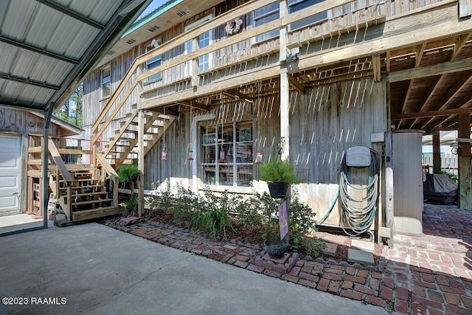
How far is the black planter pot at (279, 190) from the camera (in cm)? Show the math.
Endpoints: (268, 187), (288, 187)
True span ≈ 28.1 cm
Span in the image = 288 - 268 = 20 px
Focal length ≈ 230 px
Depth = focal length · true span / span in the image = 230 · 28.1 / 20 = 323.1 cm
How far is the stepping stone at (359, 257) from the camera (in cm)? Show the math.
Endpoints: (347, 254), (374, 259)
True span ≈ 38.2 cm
Span in the image = √((374 - 347)² + (259 - 254)²) = 27 px
Depth = focal length · true span / span in the image = 230 · 38.2 / 27 = 325.4 cm
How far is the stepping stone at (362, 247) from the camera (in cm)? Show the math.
Endpoints: (350, 242), (374, 248)
True span ≈ 39.2 cm
Span in the image = √((374 - 350)² + (248 - 242)²) = 25 px
Depth = focal length · true span / span in the image = 230 · 39.2 / 25 = 360.6 cm
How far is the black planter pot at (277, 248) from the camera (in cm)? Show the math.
Endpoints: (264, 247), (287, 247)
True span ≈ 31.7 cm
Span in the image = 287 - 264 = 23 px
Depth = focal length · true span / span in the image = 230 · 31.7 / 23 = 317.0 cm
